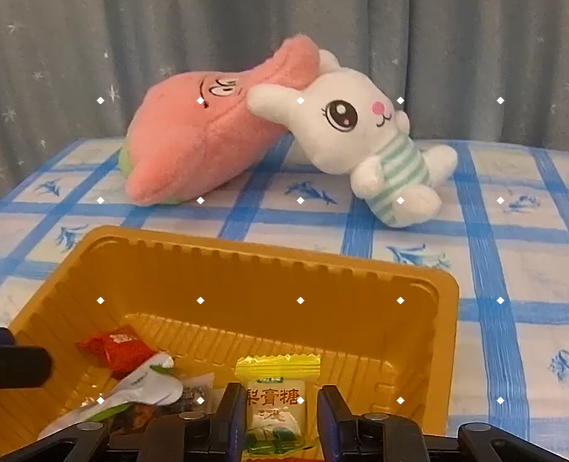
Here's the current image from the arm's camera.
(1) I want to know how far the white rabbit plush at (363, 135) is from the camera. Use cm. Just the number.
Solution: 38.3
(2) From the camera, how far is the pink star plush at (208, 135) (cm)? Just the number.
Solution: 43.3
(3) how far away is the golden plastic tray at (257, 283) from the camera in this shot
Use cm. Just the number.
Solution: 30.5
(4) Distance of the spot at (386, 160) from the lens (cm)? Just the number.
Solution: 39.5
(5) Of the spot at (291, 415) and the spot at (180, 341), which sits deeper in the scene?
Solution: spot at (180, 341)
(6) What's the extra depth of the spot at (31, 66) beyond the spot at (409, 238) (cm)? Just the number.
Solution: 27.7
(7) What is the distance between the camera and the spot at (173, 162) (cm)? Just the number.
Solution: 41.1
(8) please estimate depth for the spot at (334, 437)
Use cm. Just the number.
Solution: 9.5
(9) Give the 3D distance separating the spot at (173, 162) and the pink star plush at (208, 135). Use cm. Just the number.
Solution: 4.6
